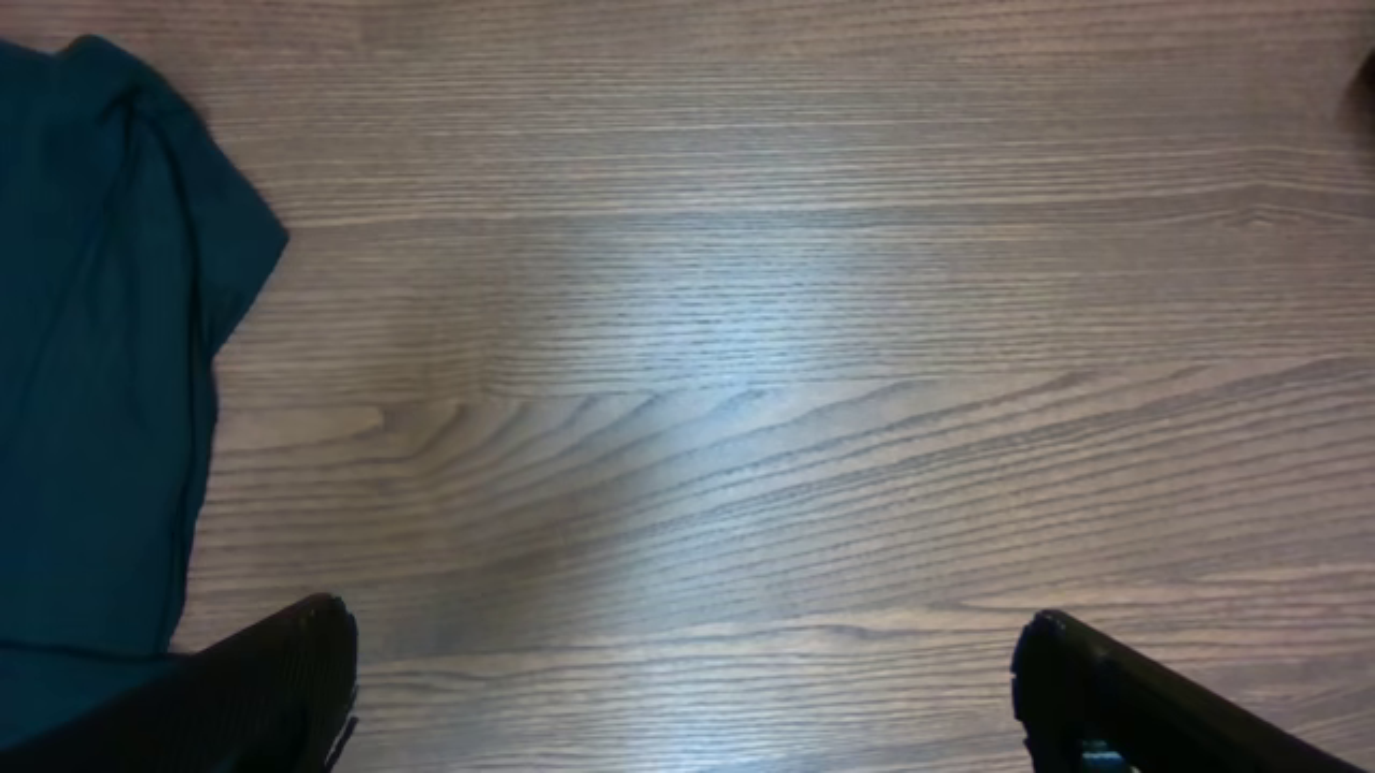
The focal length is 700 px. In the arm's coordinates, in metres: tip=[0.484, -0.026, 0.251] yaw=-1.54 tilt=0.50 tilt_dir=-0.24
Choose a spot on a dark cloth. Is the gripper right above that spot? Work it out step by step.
Dark cloth: pixel (140, 232)
Spot straight below the gripper: (612, 469)
Gap right in the image: about -0.205 m
Gap up in the image: about 0.103 m
Image right, in the arm's axes = (cos(yaw), sin(yaw)) = (cos(-1.54), sin(-1.54)) = (0.031, -1.000)
Image up, in the arm's axes = (-sin(yaw), cos(yaw)) = (1.000, 0.031)
Move = gap right * image right + gap up * image up = -0.205 * (0.031, -1.000) + 0.103 * (1.000, 0.031) = (0.097, 0.208) m
New position = tip + move = (0.484, -0.026) + (0.097, 0.208) = (0.581, 0.182) m
Distance to move = sqrt(0.097^2 + 0.208^2) = 0.230 m
Lined up (within 0.02 m)? 0.230 >= 0.02, so no
